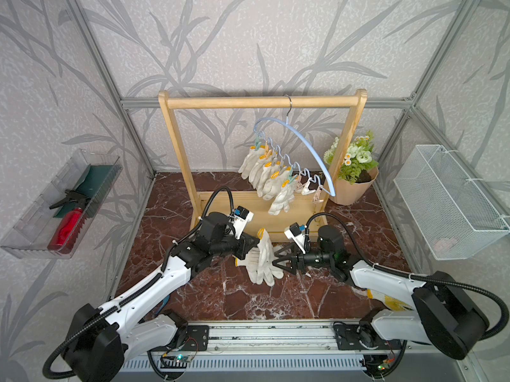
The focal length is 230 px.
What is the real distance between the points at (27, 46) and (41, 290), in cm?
63.4
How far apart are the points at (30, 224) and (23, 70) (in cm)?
38.3
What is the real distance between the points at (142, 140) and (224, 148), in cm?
38.4
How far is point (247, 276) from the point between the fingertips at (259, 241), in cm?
19.6
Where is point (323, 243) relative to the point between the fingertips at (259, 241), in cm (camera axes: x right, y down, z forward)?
18.5, -1.2, -8.0
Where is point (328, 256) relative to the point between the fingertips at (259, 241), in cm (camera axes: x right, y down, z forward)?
19.9, 2.6, -8.1
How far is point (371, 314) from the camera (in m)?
0.678
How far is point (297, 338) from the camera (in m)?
0.764
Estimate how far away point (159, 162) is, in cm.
122.8
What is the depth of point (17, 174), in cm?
57.1
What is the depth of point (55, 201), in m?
0.660
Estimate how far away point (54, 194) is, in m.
0.669
